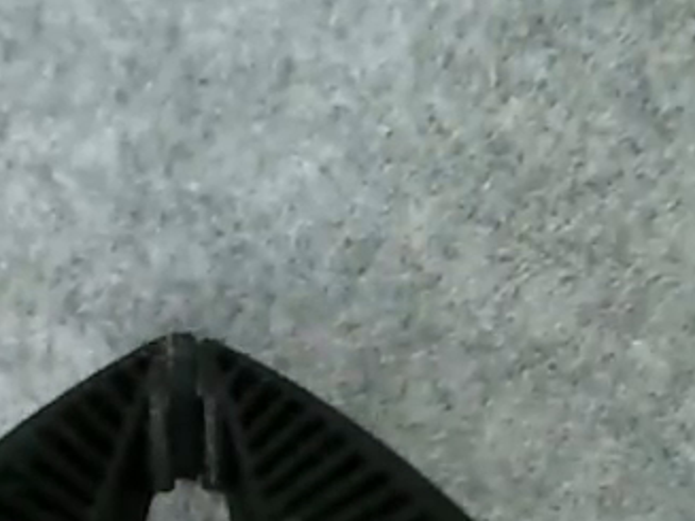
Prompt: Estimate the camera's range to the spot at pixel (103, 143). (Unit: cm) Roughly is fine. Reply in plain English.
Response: From where the picture was taken, the spot at pixel (103, 143) is about 11 cm away.

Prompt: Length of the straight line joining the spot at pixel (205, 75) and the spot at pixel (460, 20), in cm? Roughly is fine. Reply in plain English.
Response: The distance separating the spot at pixel (205, 75) and the spot at pixel (460, 20) is roughly 3 cm.

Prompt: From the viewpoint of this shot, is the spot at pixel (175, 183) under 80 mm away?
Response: No.

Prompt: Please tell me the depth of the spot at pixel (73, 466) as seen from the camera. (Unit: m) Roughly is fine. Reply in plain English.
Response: Measured from the camera, the spot at pixel (73, 466) is 0.10 m away.

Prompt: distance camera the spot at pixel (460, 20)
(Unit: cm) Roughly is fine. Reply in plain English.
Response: From the lens, the spot at pixel (460, 20) is about 12 cm away.

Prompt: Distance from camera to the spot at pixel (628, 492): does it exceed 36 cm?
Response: No.

